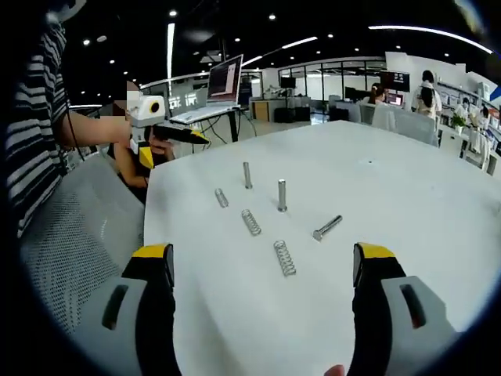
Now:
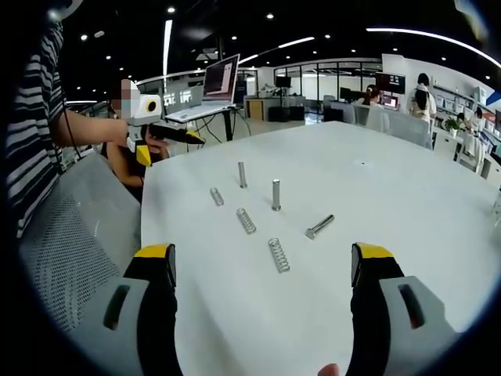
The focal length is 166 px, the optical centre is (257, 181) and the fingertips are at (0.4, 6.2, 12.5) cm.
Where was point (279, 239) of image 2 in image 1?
[285, 241]
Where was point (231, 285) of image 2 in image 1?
[235, 288]
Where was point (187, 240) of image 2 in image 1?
[191, 241]
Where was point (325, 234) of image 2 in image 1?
[332, 236]
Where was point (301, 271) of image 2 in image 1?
[307, 274]
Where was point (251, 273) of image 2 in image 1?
[256, 276]
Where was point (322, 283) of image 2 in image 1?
[328, 285]
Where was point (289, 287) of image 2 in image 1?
[294, 291]
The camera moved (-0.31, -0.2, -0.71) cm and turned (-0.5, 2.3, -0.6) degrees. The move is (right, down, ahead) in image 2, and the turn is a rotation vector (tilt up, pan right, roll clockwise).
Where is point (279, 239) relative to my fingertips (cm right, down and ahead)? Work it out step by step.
Same point in image 1: (285, 241)
Lens distortion: small
Corrected for the turn = (285, 241) rotated by (0.5, -2.3, 0.6) degrees = (277, 239)
Parallax in x = 277 - 279 = -2 px, too small to triangulate
Depth by eye ≈ 25.1 cm
Right of the camera ≈ 3.5 cm
Down from the camera ≈ 9.3 cm
Offset = (right, down, depth) - fingertips = (3.5, 9.3, 25.1) - (0.4, 6.2, 12.5) = (3.1, 3.1, 12.6) cm
Between the fingers? no
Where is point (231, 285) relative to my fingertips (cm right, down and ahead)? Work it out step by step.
Same point in image 1: (235, 288)
Lens distortion: too large to triangulate
Depth by eye ≈ 17.9 cm
Right of the camera ≈ -3.3 cm
Down from the camera ≈ 13.3 cm
Offset = (right, down, depth) - fingertips = (-3.3, 13.3, 17.9) - (0.4, 6.2, 12.5) = (-3.7, 7.1, 5.4) cm
Between the fingers? no
